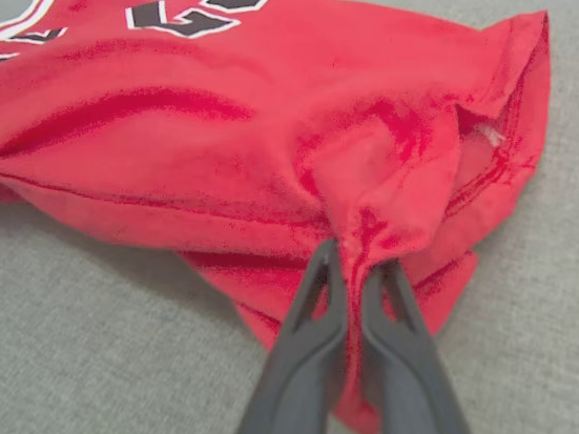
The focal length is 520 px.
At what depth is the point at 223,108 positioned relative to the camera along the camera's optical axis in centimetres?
17.8

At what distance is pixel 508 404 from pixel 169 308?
4.24 inches

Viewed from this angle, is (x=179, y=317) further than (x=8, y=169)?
No

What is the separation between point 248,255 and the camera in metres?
0.155

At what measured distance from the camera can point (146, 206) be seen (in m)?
0.168

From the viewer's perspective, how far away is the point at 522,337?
0.138m

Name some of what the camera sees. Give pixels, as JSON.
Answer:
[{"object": "red cloth", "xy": [281, 126]}]

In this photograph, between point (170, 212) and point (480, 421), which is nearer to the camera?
point (480, 421)

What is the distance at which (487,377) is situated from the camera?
13.4 cm

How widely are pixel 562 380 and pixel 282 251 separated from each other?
8.4 cm

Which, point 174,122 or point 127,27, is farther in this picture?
point 127,27

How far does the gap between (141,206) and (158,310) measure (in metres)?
0.034

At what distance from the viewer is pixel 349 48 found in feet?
0.722

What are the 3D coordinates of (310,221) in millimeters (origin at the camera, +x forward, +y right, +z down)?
(139, 6, 1)

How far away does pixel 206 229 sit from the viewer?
15.6 cm

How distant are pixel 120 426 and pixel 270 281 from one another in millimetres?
59

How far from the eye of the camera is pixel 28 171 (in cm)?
19.2

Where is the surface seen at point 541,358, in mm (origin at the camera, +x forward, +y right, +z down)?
(134, 70, 40)
